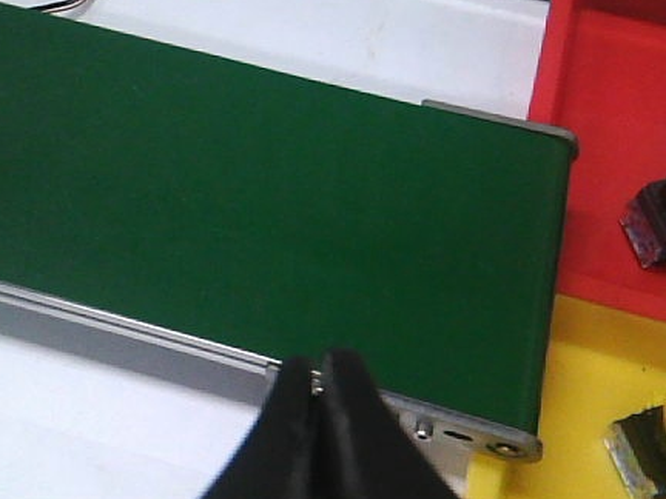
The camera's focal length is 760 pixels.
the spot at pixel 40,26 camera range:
15.3 in
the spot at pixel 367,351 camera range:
12.4 in
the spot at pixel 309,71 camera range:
18.6 in
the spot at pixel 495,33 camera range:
19.5 in
